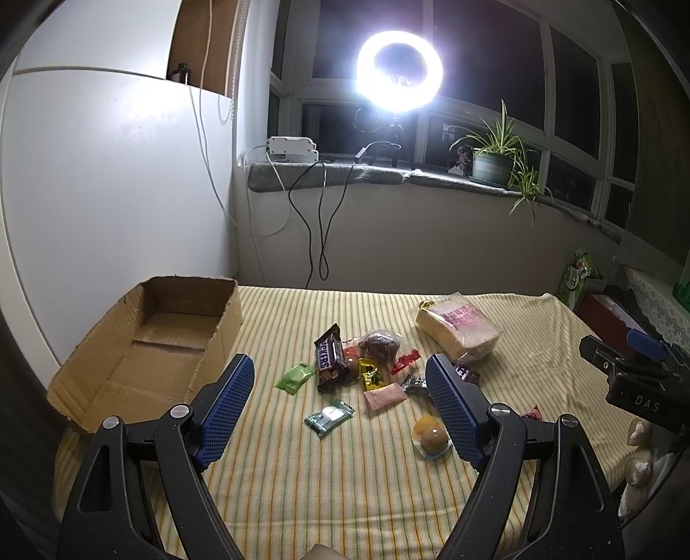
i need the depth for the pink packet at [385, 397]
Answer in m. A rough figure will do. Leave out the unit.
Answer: 0.26
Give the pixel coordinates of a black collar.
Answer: not in frame
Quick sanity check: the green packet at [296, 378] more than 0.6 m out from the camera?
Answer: no
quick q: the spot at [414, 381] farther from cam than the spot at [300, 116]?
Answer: no
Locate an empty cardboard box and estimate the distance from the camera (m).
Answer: [142, 345], 0.28 m
